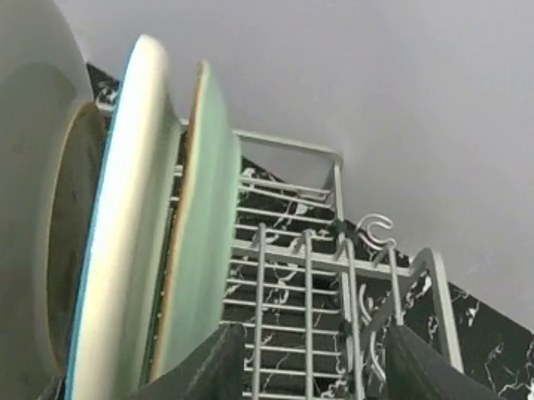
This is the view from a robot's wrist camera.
Query: how far the pale green plate at pixel x=203, y=232 from gripper fingers
Answer in centimeters. Number only.
Result: 8.1
